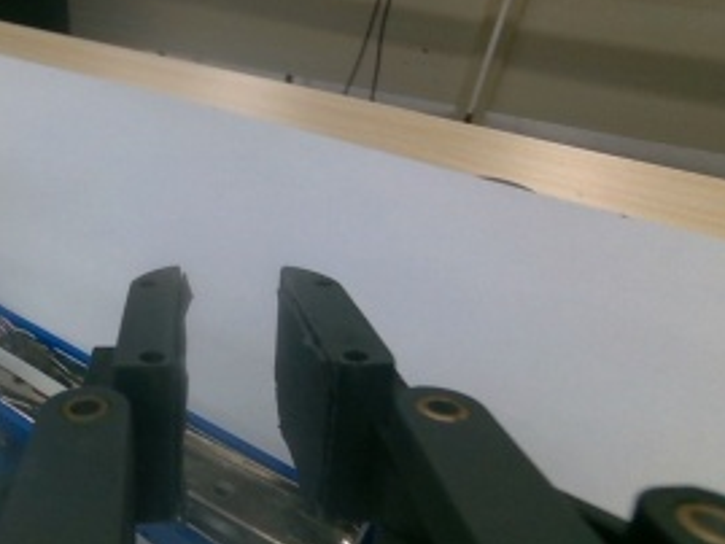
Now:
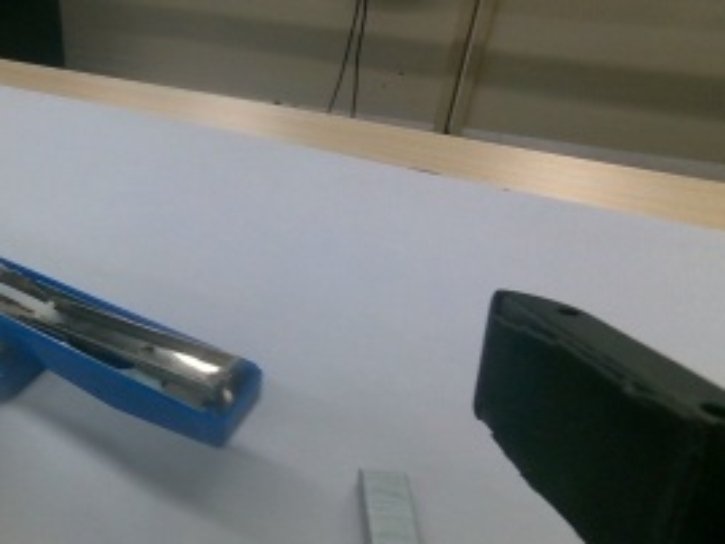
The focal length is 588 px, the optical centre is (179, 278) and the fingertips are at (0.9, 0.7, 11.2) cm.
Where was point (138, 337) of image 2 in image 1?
[208, 465]
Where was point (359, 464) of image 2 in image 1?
out of view
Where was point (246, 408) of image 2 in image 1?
out of view
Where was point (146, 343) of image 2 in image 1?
[222, 477]
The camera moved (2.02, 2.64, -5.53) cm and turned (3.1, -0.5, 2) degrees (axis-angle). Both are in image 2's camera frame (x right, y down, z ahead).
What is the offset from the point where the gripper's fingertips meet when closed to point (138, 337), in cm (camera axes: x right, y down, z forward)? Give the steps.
Same point in image 1: (208, 465)
Lens distortion: small
Corrected for the turn = (208, 465) rotated by (-3.1, 0.5, -2) degrees = (221, 500)
Shift in y = 500 − 337 = 163 px
Pixels from centre = 500 − 278 = 222 px
Depth = (focal length × move down − pixels from centre × move ahead) ÷ shift = (588 × 2.64 − 222 × (-5.53)) ÷ 163 = (1552.32 − (-1227.66)) ÷ 163 = 2779.98 ÷ 163 = 17.1 cm
Right of the camera = (x − centre x) × depth ÷ focal length = (138 − 179) × 17.1 ÷ 588 = -1.2 cm
Down from the camera = (y − centre y) × depth ÷ focal length = (337 − 278) × 17.1 ÷ 588 = 1.7 cm
From the fingertips = (right, down, depth) − fingertips = (-1.2, 1.7, 17.1) − (0.9, 0.7, 11.2) = (-2.1, 1.0, 5.9) cm
If I closed now, would that point be between the fingertips? no
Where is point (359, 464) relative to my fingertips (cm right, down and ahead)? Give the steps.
Same point in image 1: out of view, so can't triangulate
Depth ≈ 17.7 cm
Right of the camera = (x − centre x) × depth ÷ focal length = (359 − 179) × 17.7 ÷ 588 = 5.4 cm
Down from the camera = (y − centre y) × depth ÷ focal length = (464 − 278) × 17.7 ÷ 588 = 5.6 cm
From the fingertips = (right, down, depth) − fingertips = (5.4, 5.6, 17.7) − (0.9, 0.7, 11.2) = (4.5, 4.9, 6.5) cm
If I closed now, would that point be between the fingertips? no
